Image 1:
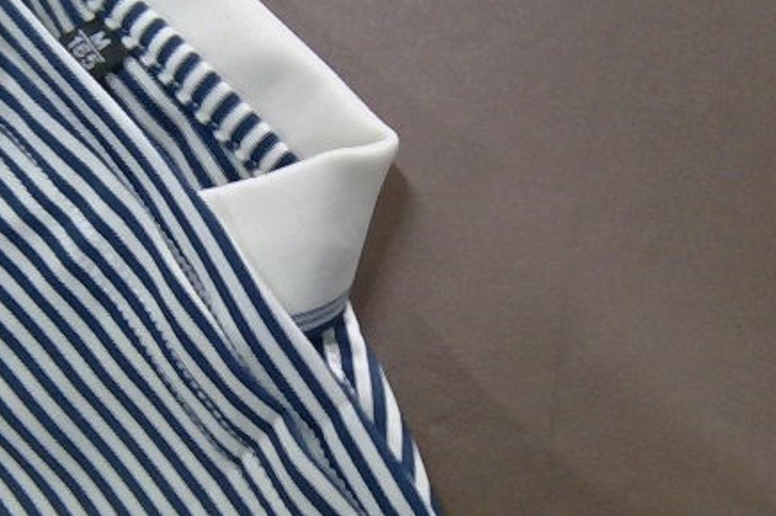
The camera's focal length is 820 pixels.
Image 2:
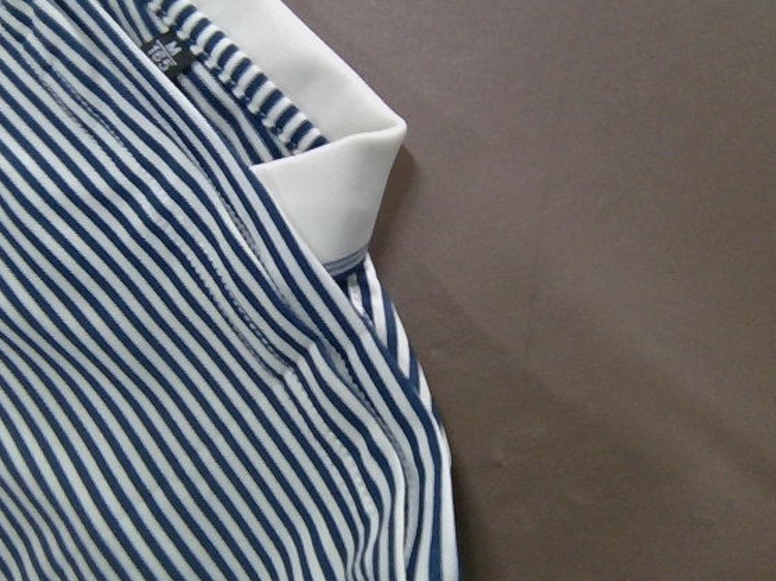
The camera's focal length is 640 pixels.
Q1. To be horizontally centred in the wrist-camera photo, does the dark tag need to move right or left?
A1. right

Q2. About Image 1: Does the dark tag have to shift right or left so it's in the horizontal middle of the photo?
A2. right

